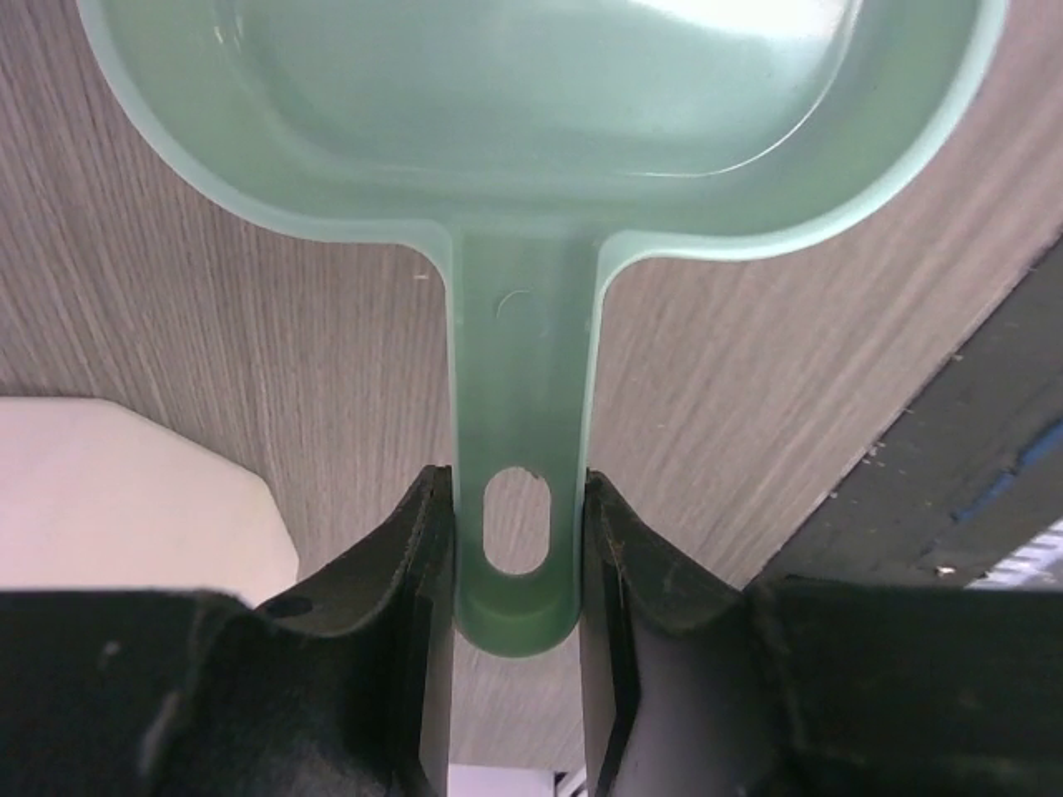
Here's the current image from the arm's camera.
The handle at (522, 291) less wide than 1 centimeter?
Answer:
No
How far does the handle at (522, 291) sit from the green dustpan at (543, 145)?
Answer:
About 3.1 centimeters
